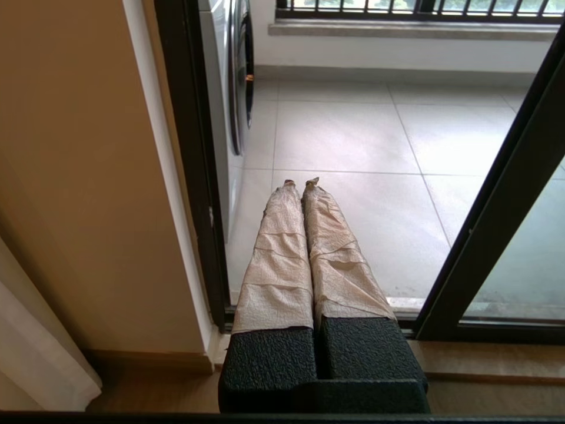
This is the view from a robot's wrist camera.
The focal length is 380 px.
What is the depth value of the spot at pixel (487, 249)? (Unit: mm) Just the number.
740
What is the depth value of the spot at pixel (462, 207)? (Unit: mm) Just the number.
1426
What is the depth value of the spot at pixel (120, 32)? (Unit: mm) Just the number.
388
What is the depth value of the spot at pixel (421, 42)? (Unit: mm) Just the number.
1964
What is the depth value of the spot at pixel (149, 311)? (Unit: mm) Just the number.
783
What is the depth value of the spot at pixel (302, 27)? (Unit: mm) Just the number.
1907
